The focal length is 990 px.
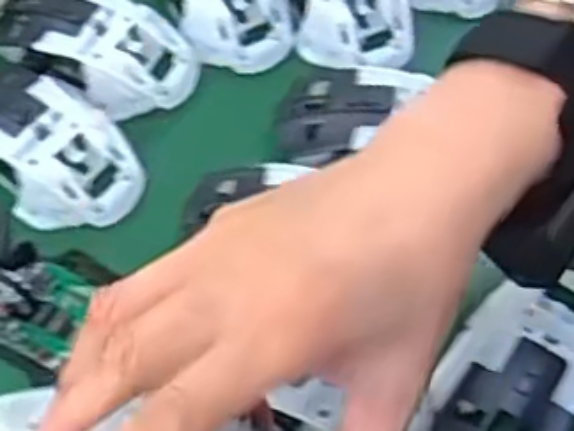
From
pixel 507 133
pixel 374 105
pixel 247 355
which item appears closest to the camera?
pixel 247 355

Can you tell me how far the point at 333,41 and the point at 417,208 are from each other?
0.875 feet

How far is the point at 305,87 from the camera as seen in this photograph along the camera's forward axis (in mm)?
542

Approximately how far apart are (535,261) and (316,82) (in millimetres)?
210

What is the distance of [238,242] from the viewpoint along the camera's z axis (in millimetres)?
292

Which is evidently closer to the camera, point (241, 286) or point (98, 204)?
point (241, 286)

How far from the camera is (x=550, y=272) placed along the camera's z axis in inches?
14.34

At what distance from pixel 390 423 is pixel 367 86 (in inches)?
9.99

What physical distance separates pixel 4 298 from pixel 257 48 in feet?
0.638

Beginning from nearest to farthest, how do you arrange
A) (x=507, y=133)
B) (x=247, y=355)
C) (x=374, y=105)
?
(x=247, y=355), (x=507, y=133), (x=374, y=105)

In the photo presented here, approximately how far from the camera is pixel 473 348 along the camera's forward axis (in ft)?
1.511

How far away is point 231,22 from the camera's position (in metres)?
0.546

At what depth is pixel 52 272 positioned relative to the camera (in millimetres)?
487

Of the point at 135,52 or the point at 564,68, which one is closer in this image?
the point at 564,68

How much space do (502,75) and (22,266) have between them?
0.270m

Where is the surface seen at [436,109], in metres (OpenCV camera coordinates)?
(0.049, -0.035, 0.325)

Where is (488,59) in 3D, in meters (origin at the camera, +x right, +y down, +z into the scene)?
(0.066, -0.051, 0.326)

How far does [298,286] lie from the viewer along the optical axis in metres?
0.277

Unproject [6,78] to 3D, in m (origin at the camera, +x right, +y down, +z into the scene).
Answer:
(-0.151, -0.073, 0.529)

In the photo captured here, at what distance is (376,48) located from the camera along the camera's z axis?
0.551 m

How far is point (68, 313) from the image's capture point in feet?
1.564

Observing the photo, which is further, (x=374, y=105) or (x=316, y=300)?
(x=374, y=105)
